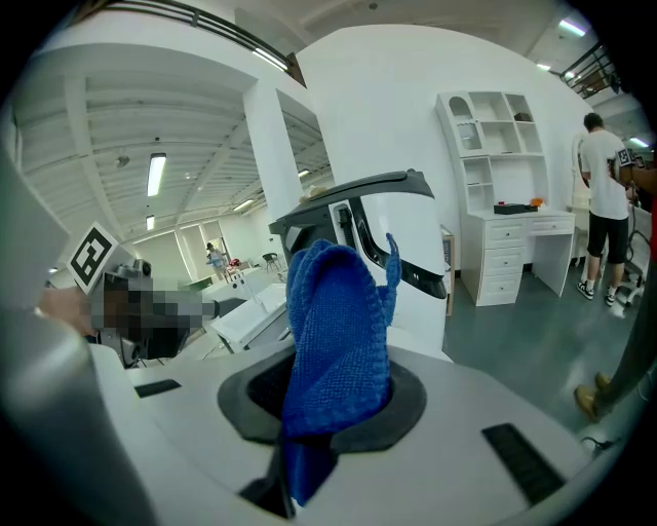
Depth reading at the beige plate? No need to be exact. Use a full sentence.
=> I don't see any beige plate in this image.
